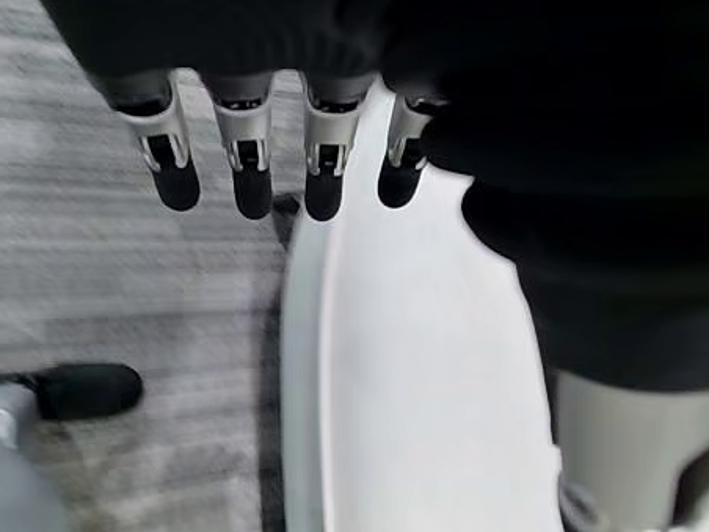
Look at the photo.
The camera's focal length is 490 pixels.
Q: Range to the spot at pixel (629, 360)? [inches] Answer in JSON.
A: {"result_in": 2.5}
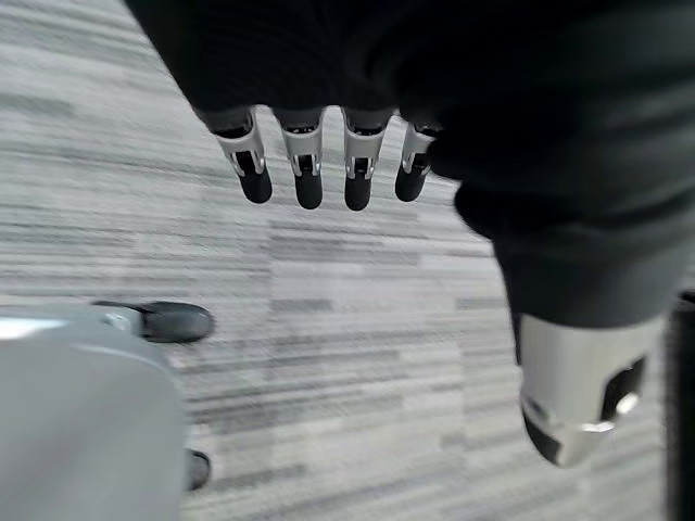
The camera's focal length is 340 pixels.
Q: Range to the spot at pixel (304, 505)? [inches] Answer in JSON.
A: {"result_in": 25.4}
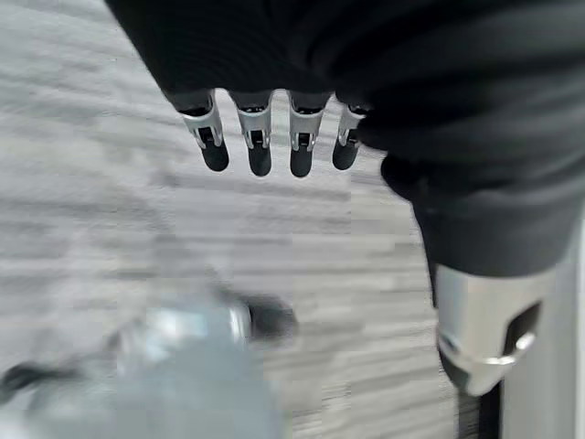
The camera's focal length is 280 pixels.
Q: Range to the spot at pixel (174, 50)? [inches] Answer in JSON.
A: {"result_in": 2.8}
